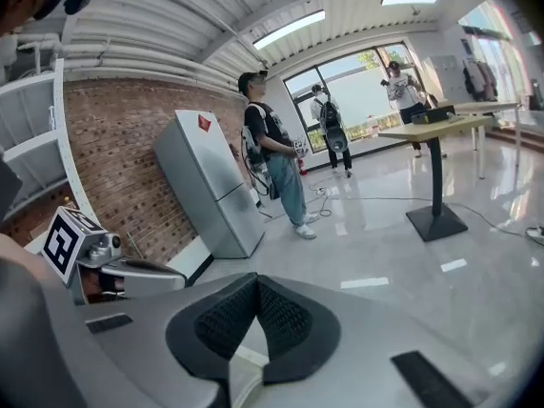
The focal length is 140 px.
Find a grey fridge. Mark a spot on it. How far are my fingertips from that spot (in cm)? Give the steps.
Where the fingertips would meet: at (252, 272), depth ~ 10.7 cm
Grey fridge: at (211, 192), depth ~ 114.9 cm
Ahead = object depth - fingertip depth = 114.9 - 10.7 = 104.2 cm
Right of the fingertips ~ -41.0 cm
Down from the fingertips ~ -16.1 cm
Total distance = sqrt(ahead**2 + right**2 + down**2) = sqrt(104.2**2 + (-41.0)**2 + (-16.1)**2) = 113.1 cm
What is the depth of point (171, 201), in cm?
137.4
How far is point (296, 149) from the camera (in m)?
1.066
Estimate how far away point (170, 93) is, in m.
1.477
